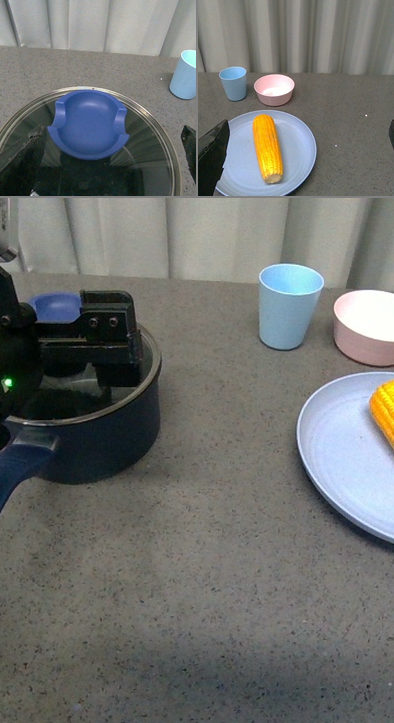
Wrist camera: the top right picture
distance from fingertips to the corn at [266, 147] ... 0.301 meters
